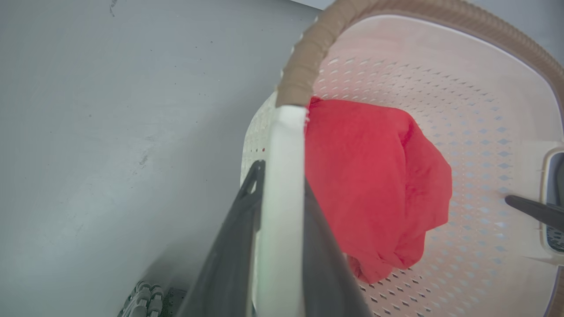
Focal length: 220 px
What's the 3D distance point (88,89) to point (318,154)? 252 millimetres.
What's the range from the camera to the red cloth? 212 millimetres.
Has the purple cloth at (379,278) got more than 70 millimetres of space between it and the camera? Purple cloth not visible.
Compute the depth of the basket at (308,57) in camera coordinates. 92 millimetres.
